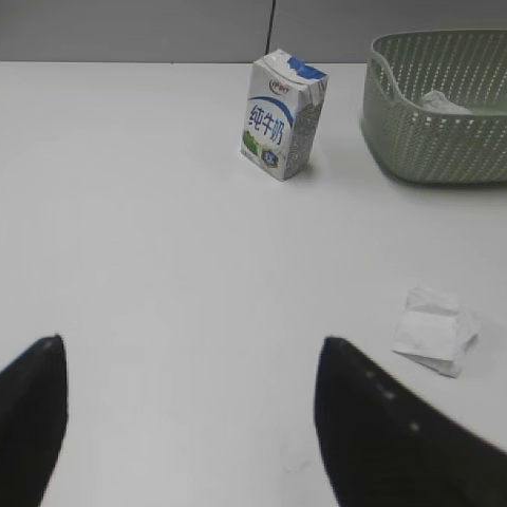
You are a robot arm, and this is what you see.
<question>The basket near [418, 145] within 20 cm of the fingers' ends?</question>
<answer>nope</answer>
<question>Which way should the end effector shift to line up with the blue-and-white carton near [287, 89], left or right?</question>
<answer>To line up with the blue-and-white carton near [287, 89], the gripper must shift right.</answer>
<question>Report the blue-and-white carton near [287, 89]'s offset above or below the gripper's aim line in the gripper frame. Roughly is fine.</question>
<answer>For the arm to point straight at the blue-and-white carton near [287, 89], its up/down shift in the gripper's own frame is 4 cm up.</answer>
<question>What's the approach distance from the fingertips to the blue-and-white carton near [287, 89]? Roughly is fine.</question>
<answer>Along the tool axis, the blue-and-white carton near [287, 89] sits beyond the tool tip by 38 cm.</answer>
